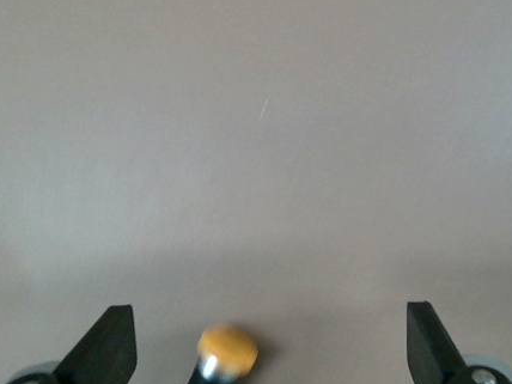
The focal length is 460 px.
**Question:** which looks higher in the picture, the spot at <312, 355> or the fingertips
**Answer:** the fingertips

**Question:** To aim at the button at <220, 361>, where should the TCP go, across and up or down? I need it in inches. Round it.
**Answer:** 2 left, 4 down

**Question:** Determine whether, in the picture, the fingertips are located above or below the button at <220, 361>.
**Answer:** above

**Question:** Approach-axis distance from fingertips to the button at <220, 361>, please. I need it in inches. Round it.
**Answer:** 5

